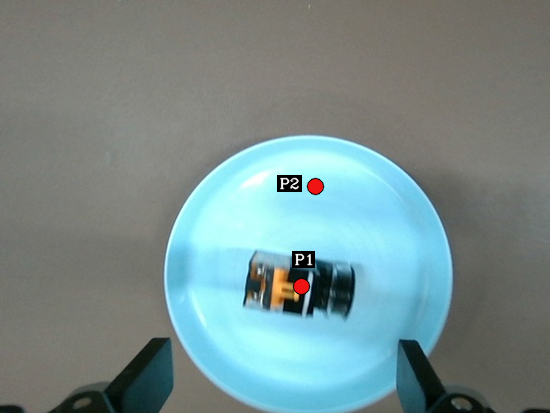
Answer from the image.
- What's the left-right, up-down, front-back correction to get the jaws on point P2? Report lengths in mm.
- 15 mm to the right, 74 mm up, 95 mm forward
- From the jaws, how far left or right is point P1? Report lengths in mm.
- 6 mm to the right
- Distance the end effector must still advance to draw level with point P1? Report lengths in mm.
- approx. 70 mm
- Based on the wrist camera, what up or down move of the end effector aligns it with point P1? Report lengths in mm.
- 14 mm up
